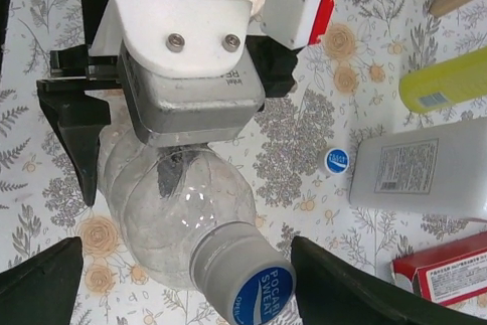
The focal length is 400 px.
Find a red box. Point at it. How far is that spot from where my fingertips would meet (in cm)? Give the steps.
Where the fingertips would meet: pixel (184, 246), depth ≈ 14.9 cm
Red box: pixel (453, 272), depth ≈ 40.9 cm
Forward = object depth − fingertip depth = 40.9 − 14.9 = 26.0 cm
Right of the fingertips ≈ 27.8 cm
Down from the fingertips ≈ 6.1 cm
Straight-line distance = √(forward² + right² + down²) = √(26.0² + 27.8² + 6.1²) = 38.5 cm
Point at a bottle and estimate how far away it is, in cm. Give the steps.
Location: (448, 168)
Opposite edges: (429, 212), (439, 125)
Apparent size = √((439 − 429)² + (212 − 125)²) = 88 px
True size ≈ 7.1 cm
Depth = focal length × true size / apparent size = 400 × 7.1 / 88 = 32.3 cm
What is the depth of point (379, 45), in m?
0.43
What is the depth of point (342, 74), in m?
0.42
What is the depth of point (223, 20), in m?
0.13
